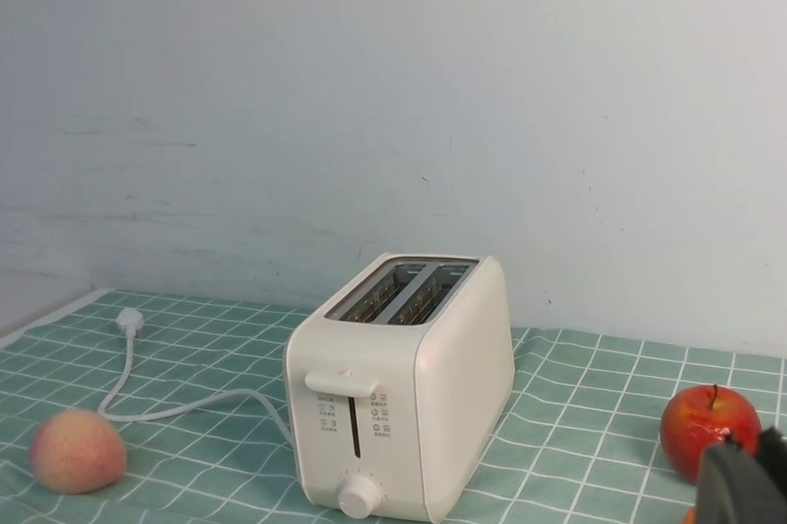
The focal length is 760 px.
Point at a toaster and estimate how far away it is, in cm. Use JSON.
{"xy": [397, 352], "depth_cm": 55.6}
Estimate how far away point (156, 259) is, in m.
1.193
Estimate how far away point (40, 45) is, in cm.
110.3
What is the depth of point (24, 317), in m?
1.163
